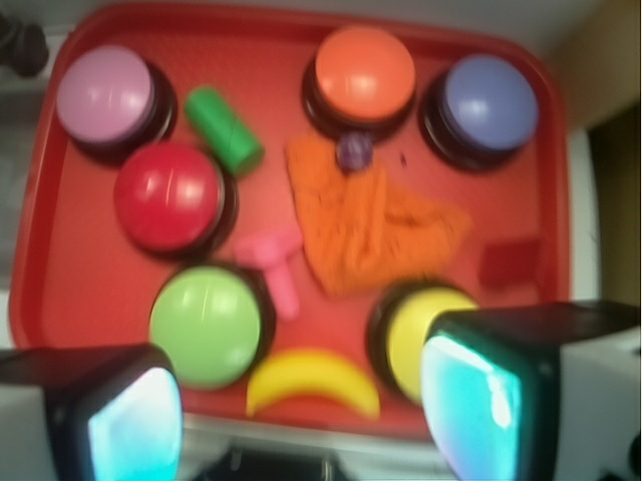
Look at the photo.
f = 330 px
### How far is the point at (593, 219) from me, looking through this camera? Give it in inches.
10.1

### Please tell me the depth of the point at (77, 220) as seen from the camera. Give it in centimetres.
24.4

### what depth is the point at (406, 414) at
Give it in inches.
8.8

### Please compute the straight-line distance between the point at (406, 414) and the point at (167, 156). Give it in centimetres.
23.7

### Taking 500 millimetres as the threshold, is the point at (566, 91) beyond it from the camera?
no

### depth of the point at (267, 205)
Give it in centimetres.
24.5

